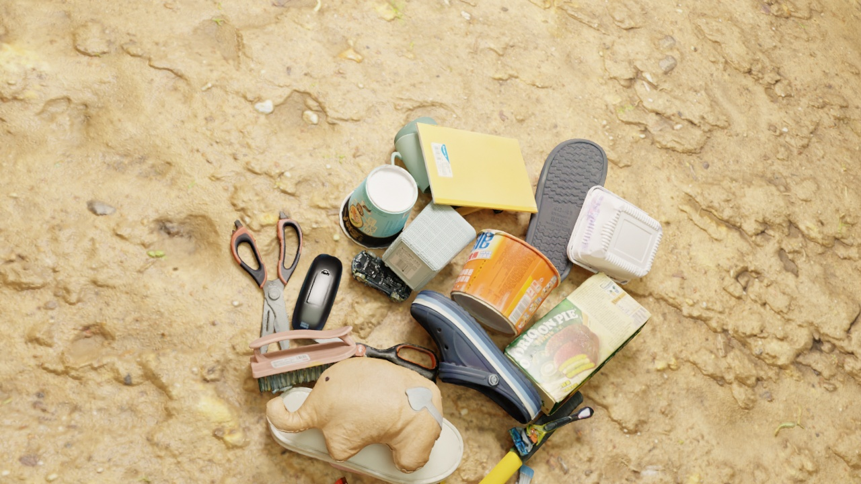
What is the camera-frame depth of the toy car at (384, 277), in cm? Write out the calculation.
Edge pixels: (352, 260), (411, 293)
Real span parallel to the image plane ≈ 10.4 cm
Span in the image = √((411 − 352)² + (293 − 260)²) = 68 px
Focal length ≈ 620 px
Depth = focal length × real span ÷ span in the image = 620 × 10.4 ÷ 68 = 94.8 cm
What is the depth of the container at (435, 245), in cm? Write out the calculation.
Edge pixels: (396, 275), (458, 213)
Real span parallel to the image plane ≈ 13.5 cm
Span in the image = √((458 − 396)² + (275 − 213)²) = 88 px
Depth = focal length × real span ÷ span in the image = 620 × 13.5 ÷ 88 = 95.1 cm
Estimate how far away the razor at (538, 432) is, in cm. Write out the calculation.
Edge pixels: (511, 436), (593, 412)
Real span parallel to the image plane ≈ 12.8 cm
Span in the image = √((593 − 511)² + (436 − 412)²) = 85 px
Depth = focal length × real span ÷ span in the image = 620 × 12.8 ÷ 85 = 93.4 cm
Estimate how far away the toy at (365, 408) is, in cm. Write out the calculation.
Edge pixels: (268, 401), (442, 429)
Real span parallel to the image plane ≈ 23.0 cm
Span in the image = √((442 − 268)² + (429 − 401)²) = 176 px
Depth = focal length × real span ÷ span in the image = 620 × 23.0 ÷ 176 = 81.0 cm
